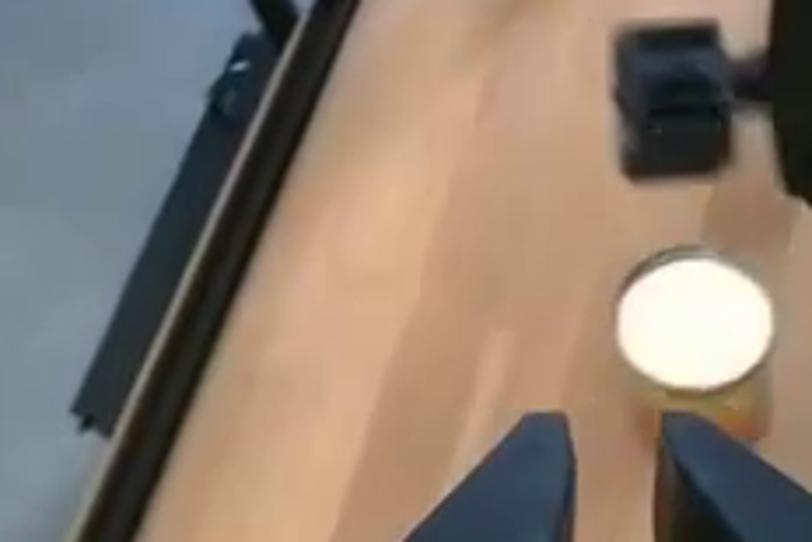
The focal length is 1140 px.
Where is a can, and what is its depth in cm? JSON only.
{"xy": [691, 302], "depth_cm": 47.0}
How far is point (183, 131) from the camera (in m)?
1.786
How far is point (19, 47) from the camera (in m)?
1.956
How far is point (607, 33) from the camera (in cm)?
68.0
